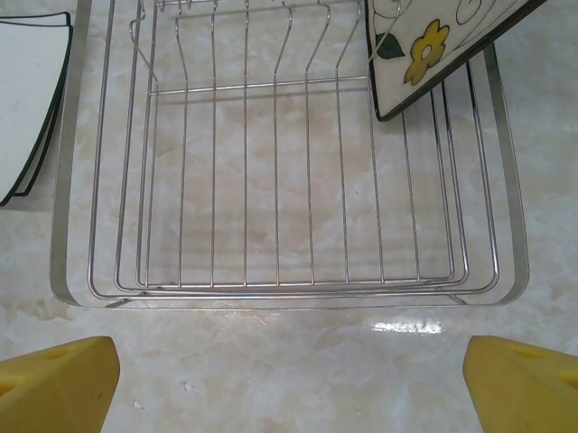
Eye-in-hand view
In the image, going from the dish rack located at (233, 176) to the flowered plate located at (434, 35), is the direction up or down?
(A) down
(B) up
B
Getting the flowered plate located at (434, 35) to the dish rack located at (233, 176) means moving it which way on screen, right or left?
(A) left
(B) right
A
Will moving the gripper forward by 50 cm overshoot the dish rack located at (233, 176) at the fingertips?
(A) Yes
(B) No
A
